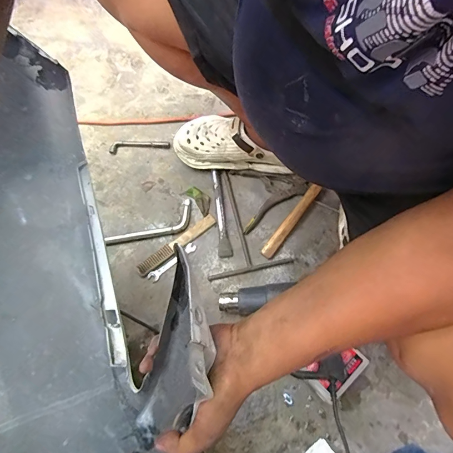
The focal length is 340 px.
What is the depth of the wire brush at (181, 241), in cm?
73.6
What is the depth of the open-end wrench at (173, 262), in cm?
72.9
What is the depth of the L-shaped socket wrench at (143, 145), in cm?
82.9
